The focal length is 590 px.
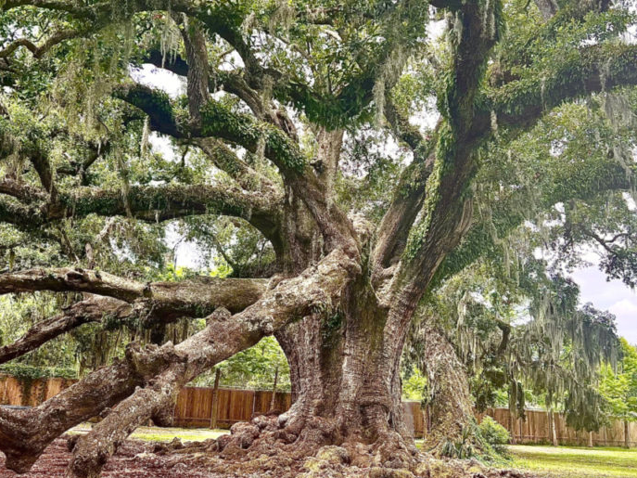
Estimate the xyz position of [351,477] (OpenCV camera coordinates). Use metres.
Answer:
(0.41, 2.95, 7.63)

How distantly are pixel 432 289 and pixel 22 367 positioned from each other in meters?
17.4

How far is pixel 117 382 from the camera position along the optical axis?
516 centimetres

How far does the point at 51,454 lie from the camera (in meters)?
10.3

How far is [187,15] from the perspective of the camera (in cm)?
773

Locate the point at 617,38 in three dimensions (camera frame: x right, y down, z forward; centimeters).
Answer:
(402, -270, 784)

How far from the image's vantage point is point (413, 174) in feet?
32.7

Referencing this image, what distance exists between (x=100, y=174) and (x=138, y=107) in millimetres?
1989

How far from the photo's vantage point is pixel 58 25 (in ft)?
24.8

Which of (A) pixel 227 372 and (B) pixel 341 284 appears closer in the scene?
(B) pixel 341 284

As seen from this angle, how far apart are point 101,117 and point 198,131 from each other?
1445 millimetres

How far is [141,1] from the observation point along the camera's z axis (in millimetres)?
6780

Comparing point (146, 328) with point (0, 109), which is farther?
point (146, 328)

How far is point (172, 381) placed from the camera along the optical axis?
4.87m

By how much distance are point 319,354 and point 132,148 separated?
478cm

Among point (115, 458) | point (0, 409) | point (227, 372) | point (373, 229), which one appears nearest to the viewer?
point (0, 409)

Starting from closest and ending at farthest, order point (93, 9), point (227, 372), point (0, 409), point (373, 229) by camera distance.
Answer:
point (0, 409) < point (93, 9) < point (373, 229) < point (227, 372)

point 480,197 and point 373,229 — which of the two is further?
point 373,229

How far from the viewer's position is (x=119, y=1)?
6202 mm

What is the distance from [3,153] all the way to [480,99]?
681 centimetres

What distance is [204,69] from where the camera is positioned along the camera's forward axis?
8.58m

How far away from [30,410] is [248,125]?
5.24m

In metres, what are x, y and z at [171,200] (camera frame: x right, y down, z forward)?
(-2.37, -0.64, 9.49)
